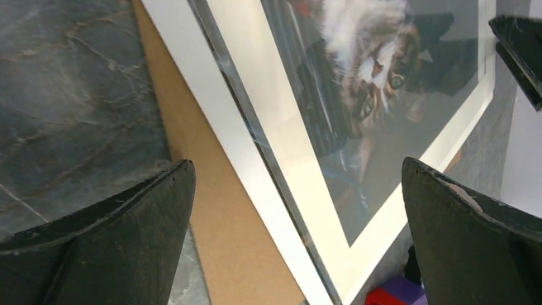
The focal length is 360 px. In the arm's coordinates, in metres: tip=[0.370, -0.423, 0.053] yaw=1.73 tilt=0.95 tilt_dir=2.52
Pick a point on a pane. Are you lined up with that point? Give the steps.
Pane: pixel (382, 87)
Where the gripper would land if lowered vertically: (244, 147)
Offset right in the picture ≈ 0.116 m
Offset up in the picture ≈ 0.016 m
Picture right, in the arm's axes = (cos(yaw), sin(yaw)) = (cos(1.73), sin(1.73)) = (-0.159, 0.987)
Picture up, in the arm's axes = (-sin(yaw), cos(yaw)) = (-0.987, -0.159)
Move = offset right * picture right + offset up * picture up = 0.116 * (-0.159, 0.987) + 0.016 * (-0.987, -0.159) = (-0.034, 0.112) m
Goal = tip + move = (0.370, -0.423) + (-0.034, 0.112) = (0.336, -0.311) m
Distance to move = sqrt((-0.034)^2 + 0.112^2) = 0.117 m
Lined up (within 0.02 m)? 0.117 >= 0.02, so no
